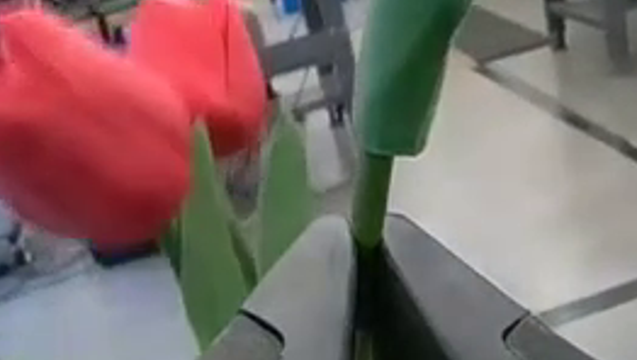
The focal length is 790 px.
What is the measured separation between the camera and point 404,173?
3268 millimetres

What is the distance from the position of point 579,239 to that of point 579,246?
49 mm

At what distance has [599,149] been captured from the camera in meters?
3.008

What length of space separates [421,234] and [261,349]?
35mm

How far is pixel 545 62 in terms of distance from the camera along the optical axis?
401.7 cm

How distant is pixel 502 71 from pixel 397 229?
4.126 meters

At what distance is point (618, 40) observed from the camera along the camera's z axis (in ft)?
12.066

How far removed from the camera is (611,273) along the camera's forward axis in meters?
2.272

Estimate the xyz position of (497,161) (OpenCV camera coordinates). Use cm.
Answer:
(70.0, -7.7, 313.1)

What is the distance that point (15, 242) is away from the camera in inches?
136.01

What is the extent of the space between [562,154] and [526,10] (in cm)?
220.8

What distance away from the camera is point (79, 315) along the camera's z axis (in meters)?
2.867

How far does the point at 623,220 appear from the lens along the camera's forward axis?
8.249ft

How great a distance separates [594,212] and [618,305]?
1.715ft

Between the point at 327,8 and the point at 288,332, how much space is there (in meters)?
3.365

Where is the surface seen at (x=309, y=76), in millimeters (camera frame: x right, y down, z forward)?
(-44, -501, 3777)

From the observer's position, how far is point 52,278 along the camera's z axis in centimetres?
320.9

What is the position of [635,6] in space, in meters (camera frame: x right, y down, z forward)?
(1.509, -0.832, 3.743)
